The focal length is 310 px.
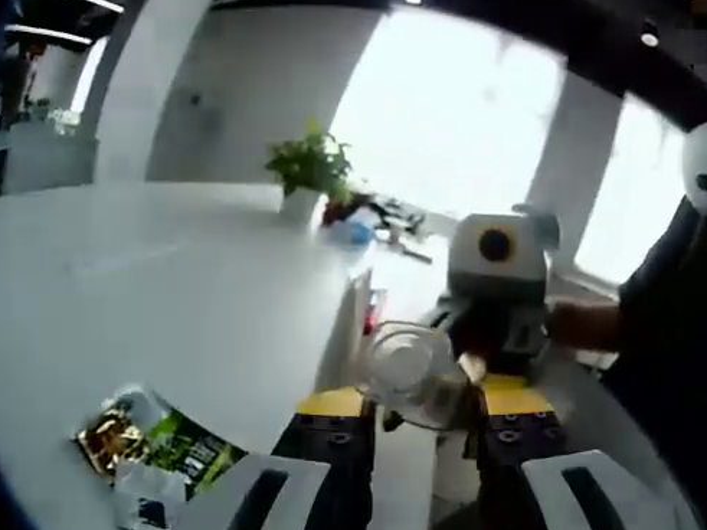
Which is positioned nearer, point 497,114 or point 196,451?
point 196,451

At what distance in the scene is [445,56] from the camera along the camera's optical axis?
2009 mm

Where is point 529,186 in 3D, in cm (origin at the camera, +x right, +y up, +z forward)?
(137.0, 62.9, 207.6)

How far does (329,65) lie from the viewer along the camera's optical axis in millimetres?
2222

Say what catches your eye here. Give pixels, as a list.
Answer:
- white counter (140, 291)

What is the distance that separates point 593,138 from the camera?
5.918 feet

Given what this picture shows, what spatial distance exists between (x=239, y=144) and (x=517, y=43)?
2.609 meters

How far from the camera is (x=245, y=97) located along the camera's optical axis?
94.76 inches

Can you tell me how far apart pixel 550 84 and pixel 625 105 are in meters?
0.795

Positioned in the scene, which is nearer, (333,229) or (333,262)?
(333,262)

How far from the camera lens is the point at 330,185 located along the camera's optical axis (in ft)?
3.548

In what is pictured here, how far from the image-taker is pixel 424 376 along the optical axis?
9.0 centimetres

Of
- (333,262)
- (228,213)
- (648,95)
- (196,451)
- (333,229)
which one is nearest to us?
(196,451)

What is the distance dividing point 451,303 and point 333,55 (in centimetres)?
270.1

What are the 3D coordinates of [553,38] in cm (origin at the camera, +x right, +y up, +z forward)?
(161.3, 200.8, 167.4)

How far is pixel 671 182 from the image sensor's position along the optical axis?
1612 mm

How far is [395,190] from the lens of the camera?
2355mm

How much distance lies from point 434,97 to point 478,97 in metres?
0.364
